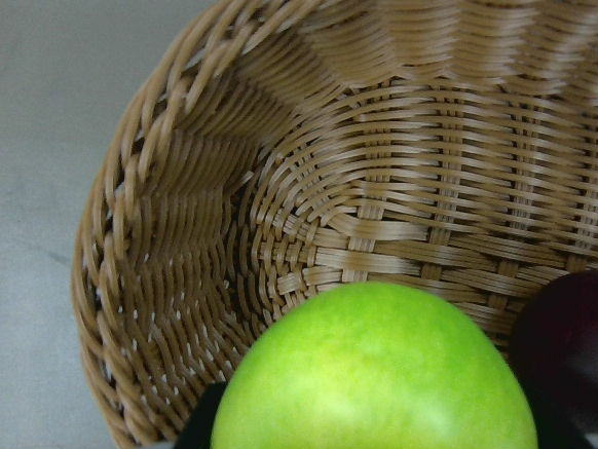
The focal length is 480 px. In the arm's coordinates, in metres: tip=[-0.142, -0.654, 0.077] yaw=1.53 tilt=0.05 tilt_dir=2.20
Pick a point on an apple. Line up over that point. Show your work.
Apple: at (375, 375)
Spot straight below the gripper: (366, 393)
Error right in the picture ~ 0.000 m
Error up in the picture ~ 0.017 m
Picture right, in the arm's axes = (cos(yaw), sin(yaw)) = (cos(1.53), sin(1.53)) = (0.041, 0.999)
Picture up, in the arm's axes = (-sin(yaw), cos(yaw)) = (-0.999, 0.041)
Move = error right * picture right + error up * picture up = 0.000 * (0.041, 0.999) + 0.017 * (-0.999, 0.041) = (-0.017, 0.001) m
New position = tip + move = (-0.142, -0.654) + (-0.017, 0.001) = (-0.159, -0.653) m
Distance to move = sqrt((-0.017)**2 + 0.001**2) = 0.017 m
Already lined up (within 0.02 m)? 0.017 < 0.02, so yes
